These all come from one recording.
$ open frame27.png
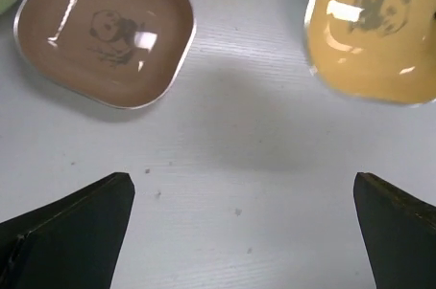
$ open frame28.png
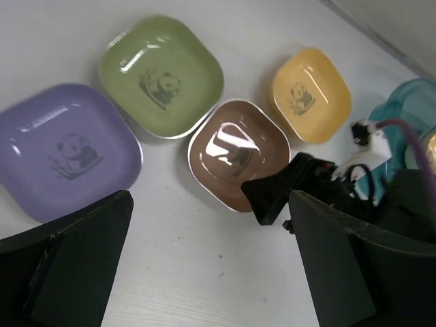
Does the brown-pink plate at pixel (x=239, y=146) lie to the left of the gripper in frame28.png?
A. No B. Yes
A
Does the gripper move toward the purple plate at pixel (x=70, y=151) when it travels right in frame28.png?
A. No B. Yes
A
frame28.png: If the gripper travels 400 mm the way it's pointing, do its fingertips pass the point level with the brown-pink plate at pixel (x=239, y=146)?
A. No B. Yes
B
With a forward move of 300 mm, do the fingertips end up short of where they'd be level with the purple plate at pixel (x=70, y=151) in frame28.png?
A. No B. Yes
A
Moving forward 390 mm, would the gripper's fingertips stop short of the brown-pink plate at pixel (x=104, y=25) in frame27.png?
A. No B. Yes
A
